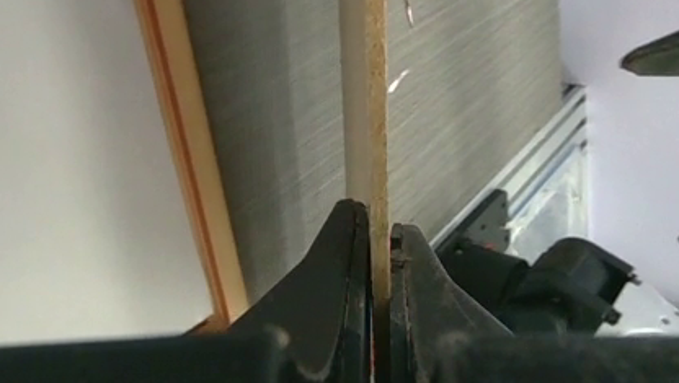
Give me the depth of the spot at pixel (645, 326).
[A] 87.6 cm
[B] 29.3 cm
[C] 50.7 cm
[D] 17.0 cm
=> C
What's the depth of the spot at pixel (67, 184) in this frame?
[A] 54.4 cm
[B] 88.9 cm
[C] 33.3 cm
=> C
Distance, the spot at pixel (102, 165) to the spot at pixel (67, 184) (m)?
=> 0.018 m
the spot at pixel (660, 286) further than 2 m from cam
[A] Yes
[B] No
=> B
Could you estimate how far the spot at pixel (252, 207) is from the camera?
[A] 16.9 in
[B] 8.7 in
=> A
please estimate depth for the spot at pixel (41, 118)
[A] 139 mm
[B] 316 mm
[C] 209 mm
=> B
